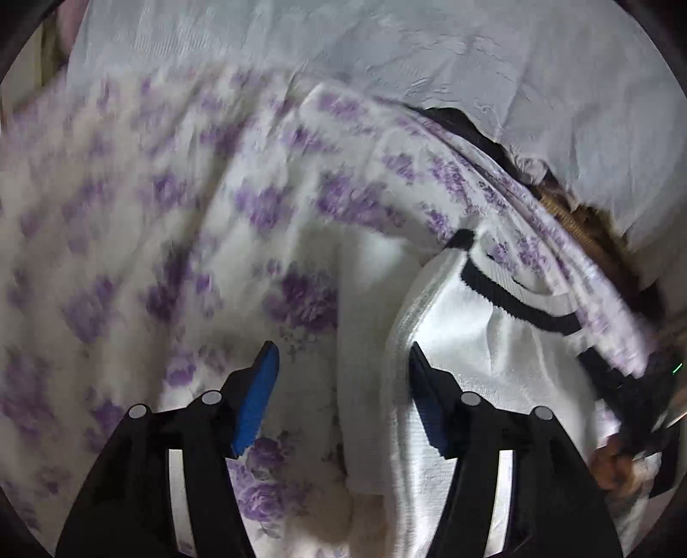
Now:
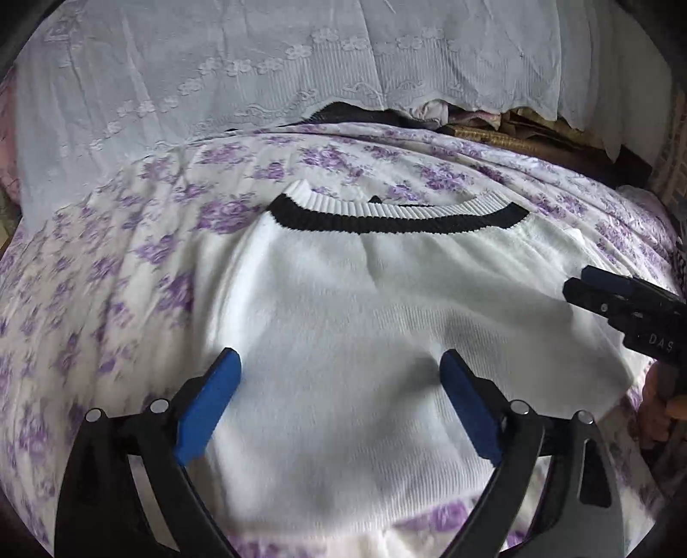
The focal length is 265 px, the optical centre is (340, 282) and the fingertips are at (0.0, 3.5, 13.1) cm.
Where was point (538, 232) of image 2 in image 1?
[579, 348]
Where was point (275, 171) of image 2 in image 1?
[406, 167]
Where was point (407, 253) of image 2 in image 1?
[511, 339]
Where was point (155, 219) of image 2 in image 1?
[255, 153]
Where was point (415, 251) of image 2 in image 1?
[516, 339]
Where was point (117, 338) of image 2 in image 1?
[200, 332]
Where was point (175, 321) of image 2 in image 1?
[299, 345]
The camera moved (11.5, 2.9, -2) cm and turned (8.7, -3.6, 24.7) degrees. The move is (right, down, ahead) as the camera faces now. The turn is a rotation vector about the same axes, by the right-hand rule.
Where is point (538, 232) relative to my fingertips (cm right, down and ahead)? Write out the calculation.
Same point in image 1: (579, 348)
Lens distortion: too large to triangulate
Depth ≈ 21.4 cm
Right of the camera ≈ 20.6 cm
Down from the camera ≈ -5.2 cm
From the fingertips = (right, down, depth) - fingertips = (20.6, -5.2, 21.4) - (0.0, 3.5, 13.1) = (20.6, -8.7, 8.3) cm
Would the fingertips close on that exact spot? no
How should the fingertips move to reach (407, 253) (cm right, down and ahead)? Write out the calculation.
Same point in image 1: (511, 339)
Lens distortion: too large to triangulate
Depth ≈ 18.3 cm
Right of the camera ≈ 4.8 cm
Down from the camera ≈ -2.1 cm
From the fingertips = (right, down, depth) - fingertips = (4.8, -2.1, 18.3) - (0.0, 3.5, 13.1) = (4.8, -5.6, 5.2) cm
Would the fingertips close on that exact spot? no
